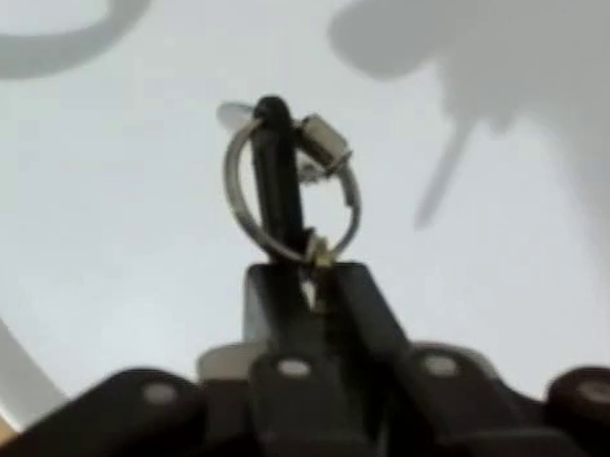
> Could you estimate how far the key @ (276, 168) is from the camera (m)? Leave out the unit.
0.175
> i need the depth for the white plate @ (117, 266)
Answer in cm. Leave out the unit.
26.8
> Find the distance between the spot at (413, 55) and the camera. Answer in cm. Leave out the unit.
29.2
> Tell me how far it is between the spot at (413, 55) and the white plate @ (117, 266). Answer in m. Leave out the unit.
0.108
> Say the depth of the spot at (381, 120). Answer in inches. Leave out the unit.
11.5
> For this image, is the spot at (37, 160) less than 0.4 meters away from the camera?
Yes
